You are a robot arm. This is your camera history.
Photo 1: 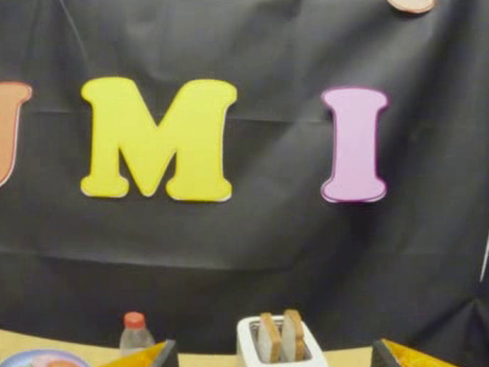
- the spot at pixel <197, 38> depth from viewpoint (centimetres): 82.8
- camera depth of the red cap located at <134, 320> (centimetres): 53.0
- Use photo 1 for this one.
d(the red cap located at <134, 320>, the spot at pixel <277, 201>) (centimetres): 45.0
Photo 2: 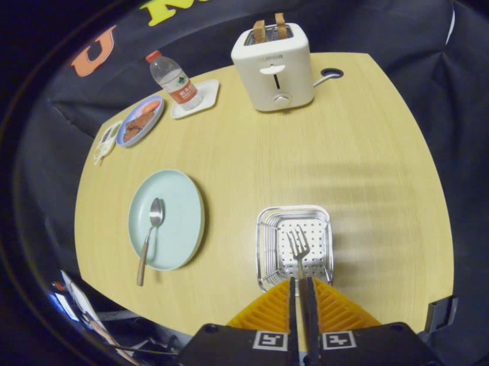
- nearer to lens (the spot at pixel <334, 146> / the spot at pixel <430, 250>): spot at pixel <430, 250>
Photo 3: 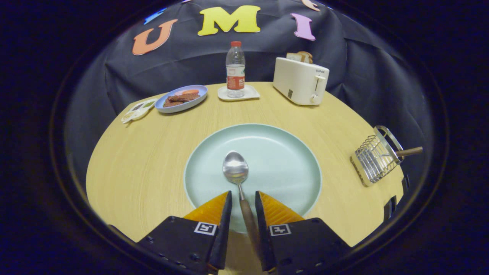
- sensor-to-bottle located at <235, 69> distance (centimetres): 31.0
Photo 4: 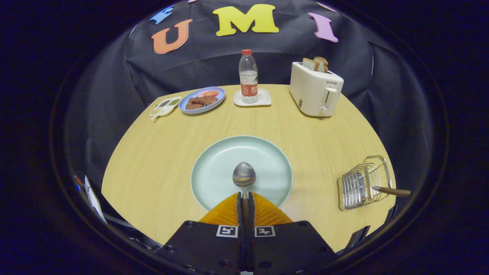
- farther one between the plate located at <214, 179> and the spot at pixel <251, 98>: spot at pixel <251, 98>
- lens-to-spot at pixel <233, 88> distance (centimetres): 54.7
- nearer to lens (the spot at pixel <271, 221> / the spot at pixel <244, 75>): spot at pixel <271, 221>
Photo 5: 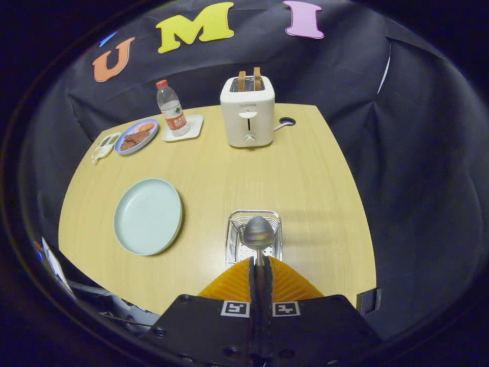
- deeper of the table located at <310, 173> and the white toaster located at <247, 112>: table
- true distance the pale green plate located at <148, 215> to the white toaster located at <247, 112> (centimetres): 35.2
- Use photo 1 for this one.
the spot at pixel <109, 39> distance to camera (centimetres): 80.8
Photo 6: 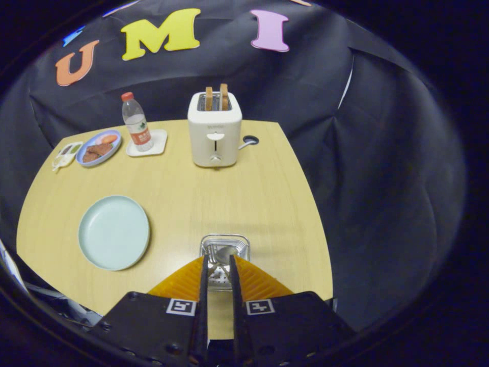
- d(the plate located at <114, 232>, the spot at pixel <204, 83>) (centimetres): 68.1
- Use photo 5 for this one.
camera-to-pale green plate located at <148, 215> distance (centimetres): 33.5
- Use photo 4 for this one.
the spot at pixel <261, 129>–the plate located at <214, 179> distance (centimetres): 19.9
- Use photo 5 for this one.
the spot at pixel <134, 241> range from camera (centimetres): 29.4
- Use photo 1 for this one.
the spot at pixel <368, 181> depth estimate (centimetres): 87.5
